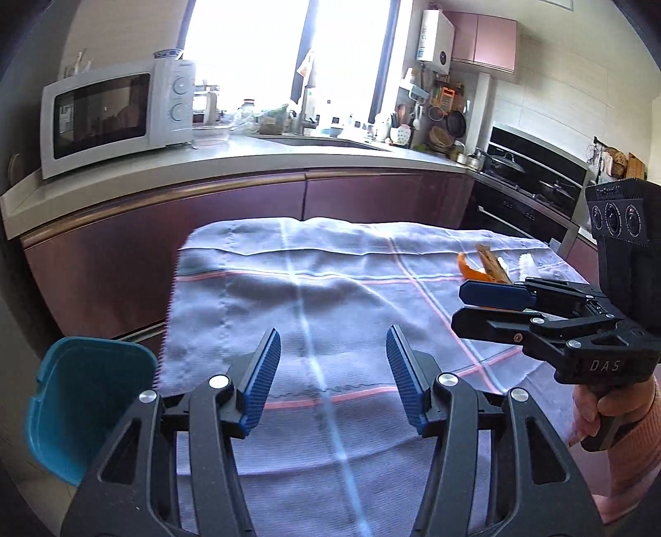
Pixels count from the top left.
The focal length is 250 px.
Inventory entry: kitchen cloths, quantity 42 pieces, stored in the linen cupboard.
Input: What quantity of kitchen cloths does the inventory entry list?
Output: The entry lists 42 pieces.
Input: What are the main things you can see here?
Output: Microwave, counter, sink, window, stove, pans, cupboards, cloth, teal bin, grippers, a hand.
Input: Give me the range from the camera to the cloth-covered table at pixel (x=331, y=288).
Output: Approximately 274 mm.
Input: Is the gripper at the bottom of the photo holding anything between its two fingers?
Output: No, its two fingers are open with nothing held between them.
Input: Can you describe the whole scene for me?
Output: This is a kitchen with a curved counter running under a bright window, a white microwave on the left and a stove on the right. In front is a surface covered with a bluish-grey cloth with pink and pale blue stripes, and a teal bin stands to its left. An open black gripper is at the bottom, and a person's hand holds another black gripper device on the right.
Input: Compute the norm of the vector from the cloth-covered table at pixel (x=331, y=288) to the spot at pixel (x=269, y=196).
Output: Approximately 399 mm.
